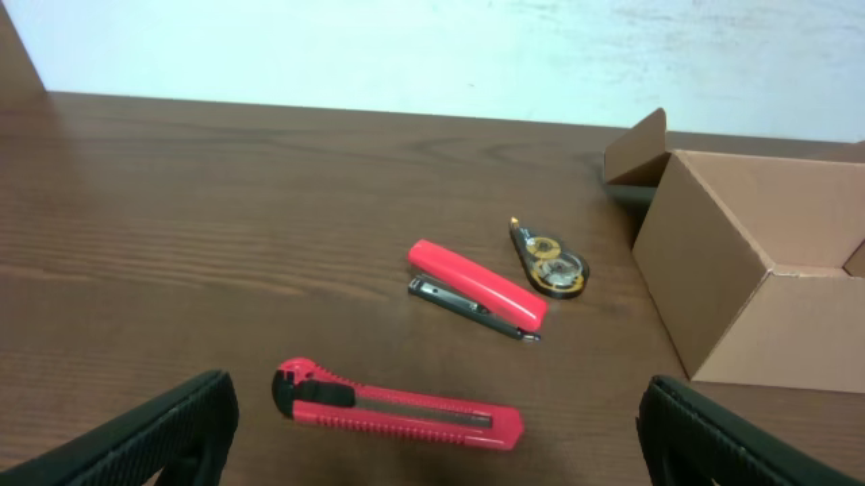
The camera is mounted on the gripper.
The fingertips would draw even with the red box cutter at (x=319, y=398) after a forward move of 11.2 centimeters.
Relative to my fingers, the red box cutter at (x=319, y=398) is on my left.
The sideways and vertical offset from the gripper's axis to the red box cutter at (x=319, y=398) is 6.5 centimeters left and 11.5 centimeters down.
